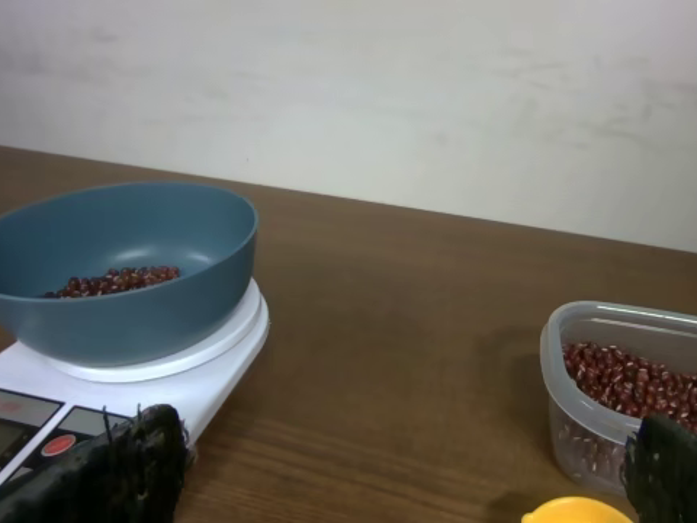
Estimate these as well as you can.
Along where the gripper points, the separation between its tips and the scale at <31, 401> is 0.14 metres.
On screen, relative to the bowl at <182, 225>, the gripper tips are lower.
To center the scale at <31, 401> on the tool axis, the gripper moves 0.23 metres left and 0.12 metres down.
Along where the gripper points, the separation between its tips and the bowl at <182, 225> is 0.29 metres.
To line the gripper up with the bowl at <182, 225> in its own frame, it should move 0.19 metres left and 0.06 metres down.
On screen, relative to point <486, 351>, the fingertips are lower.
